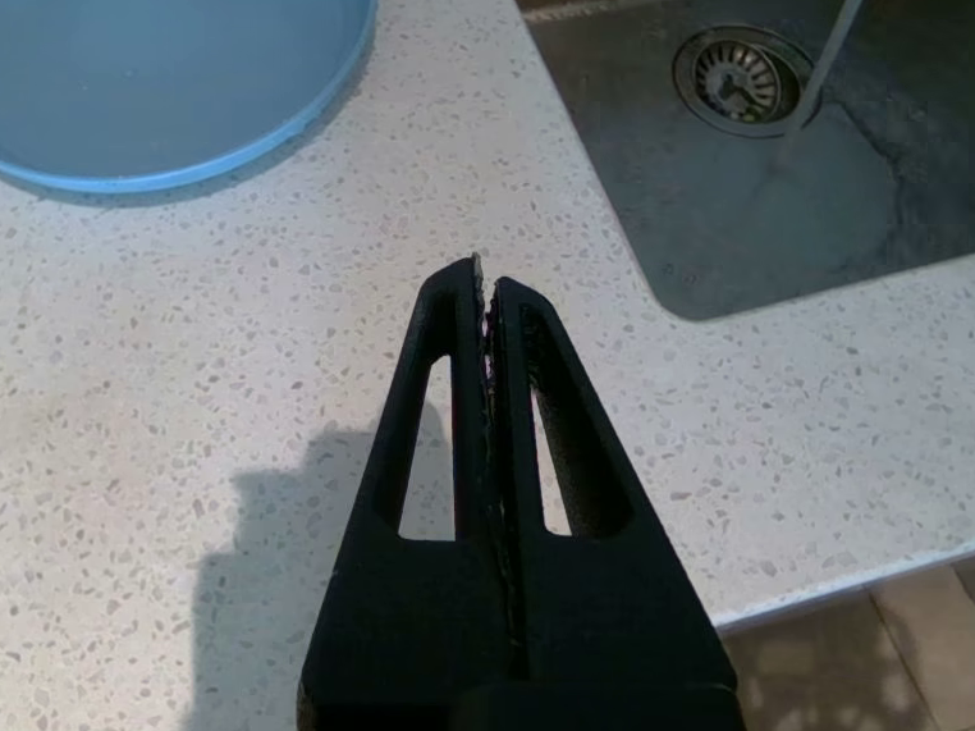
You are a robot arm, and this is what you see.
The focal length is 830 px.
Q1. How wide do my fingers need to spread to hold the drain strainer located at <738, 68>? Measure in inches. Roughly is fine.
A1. approximately 4 inches

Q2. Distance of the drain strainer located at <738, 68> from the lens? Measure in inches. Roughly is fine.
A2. approximately 26 inches

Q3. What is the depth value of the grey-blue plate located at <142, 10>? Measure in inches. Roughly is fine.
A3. approximately 15 inches

